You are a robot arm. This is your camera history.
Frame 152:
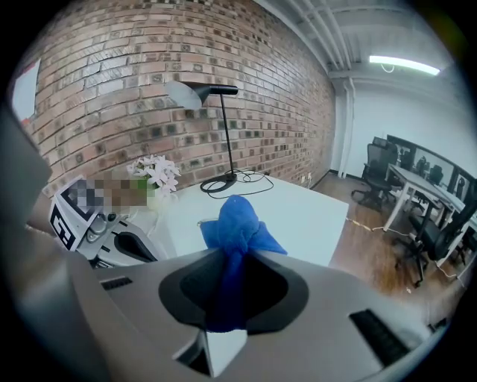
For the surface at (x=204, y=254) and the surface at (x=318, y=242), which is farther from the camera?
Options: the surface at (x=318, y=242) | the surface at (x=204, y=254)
the surface at (x=318, y=242)
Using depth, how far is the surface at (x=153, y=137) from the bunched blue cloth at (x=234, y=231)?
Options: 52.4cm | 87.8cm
52.4cm
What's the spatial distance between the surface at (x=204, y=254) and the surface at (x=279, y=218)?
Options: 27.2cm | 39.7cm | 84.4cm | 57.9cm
27.2cm
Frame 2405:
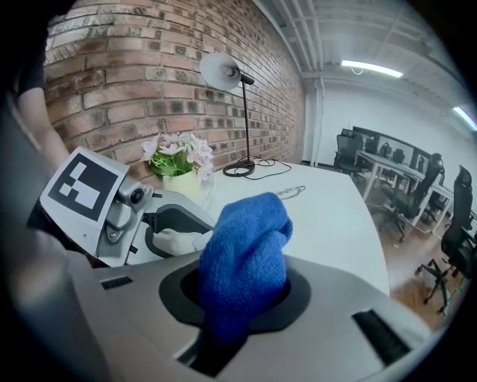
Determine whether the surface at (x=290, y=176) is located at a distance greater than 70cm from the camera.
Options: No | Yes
No
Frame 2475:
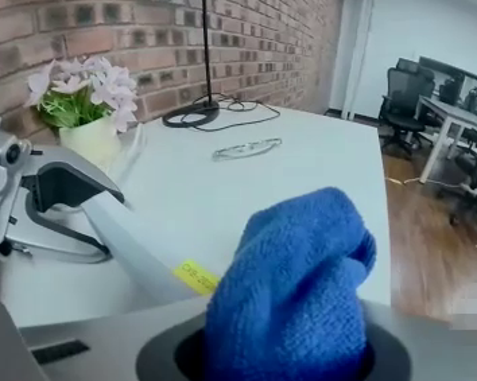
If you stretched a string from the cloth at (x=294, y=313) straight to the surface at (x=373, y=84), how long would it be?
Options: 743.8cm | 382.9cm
382.9cm
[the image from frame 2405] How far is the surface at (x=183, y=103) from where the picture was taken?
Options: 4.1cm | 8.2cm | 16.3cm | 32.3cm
32.3cm
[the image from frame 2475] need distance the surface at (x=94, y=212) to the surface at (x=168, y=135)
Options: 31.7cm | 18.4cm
31.7cm
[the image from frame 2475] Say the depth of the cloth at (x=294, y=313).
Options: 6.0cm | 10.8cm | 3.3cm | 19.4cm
6.0cm
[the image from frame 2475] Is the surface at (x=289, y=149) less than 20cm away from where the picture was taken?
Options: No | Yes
No
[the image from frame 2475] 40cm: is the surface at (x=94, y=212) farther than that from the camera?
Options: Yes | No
No
